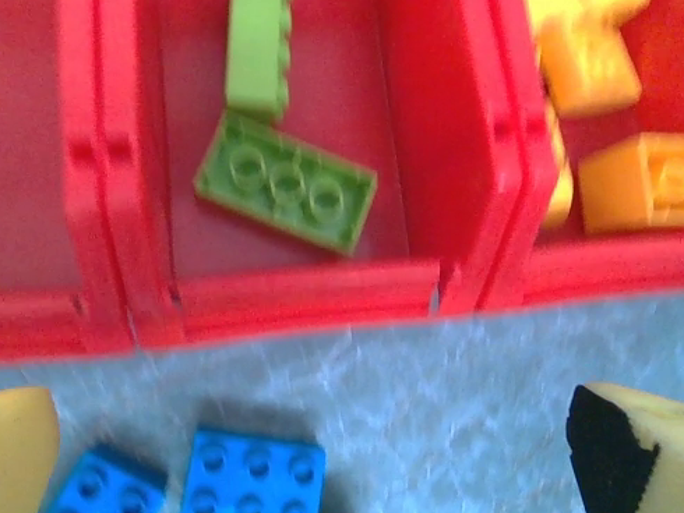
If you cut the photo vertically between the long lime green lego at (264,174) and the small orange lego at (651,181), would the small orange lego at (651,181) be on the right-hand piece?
yes
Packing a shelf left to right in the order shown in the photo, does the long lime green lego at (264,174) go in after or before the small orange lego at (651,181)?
before
